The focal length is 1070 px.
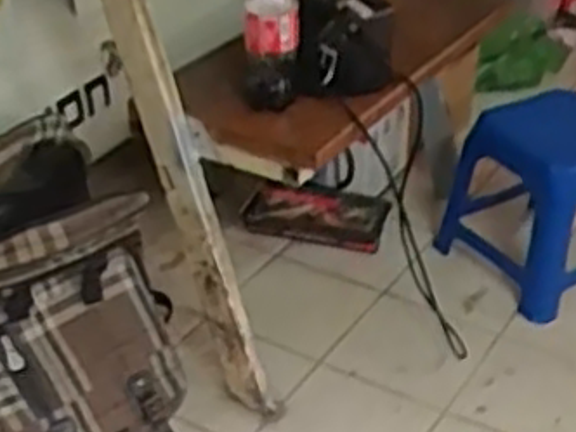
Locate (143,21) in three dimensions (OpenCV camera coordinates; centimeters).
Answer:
(-15.3, -20.6, 116.8)

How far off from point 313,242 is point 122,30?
590 mm

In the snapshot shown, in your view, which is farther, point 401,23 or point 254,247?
point 254,247

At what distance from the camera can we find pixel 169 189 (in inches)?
48.76

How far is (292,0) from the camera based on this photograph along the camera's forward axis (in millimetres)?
1178

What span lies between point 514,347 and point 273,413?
37.1cm

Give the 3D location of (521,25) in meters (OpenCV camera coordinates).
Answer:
(0.448, -0.365, 2.047)

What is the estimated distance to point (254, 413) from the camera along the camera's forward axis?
4.508 feet

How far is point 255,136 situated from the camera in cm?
120.1

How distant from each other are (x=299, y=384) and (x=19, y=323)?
15.62 inches

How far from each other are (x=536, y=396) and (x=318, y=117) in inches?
19.82

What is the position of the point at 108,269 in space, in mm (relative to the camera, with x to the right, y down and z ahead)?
(-208, 64, 1265)

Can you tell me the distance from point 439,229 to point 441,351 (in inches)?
11.55

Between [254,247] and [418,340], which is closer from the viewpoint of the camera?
[418,340]

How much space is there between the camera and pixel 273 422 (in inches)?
54.10

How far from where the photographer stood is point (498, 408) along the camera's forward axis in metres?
1.400

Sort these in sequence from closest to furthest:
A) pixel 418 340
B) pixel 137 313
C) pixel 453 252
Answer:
pixel 137 313
pixel 418 340
pixel 453 252

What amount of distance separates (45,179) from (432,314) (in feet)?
1.952

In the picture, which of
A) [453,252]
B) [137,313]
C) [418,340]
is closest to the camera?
[137,313]

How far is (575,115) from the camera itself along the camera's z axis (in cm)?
154.6

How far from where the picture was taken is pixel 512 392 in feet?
4.670

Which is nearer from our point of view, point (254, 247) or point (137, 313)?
point (137, 313)

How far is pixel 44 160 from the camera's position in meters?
1.216
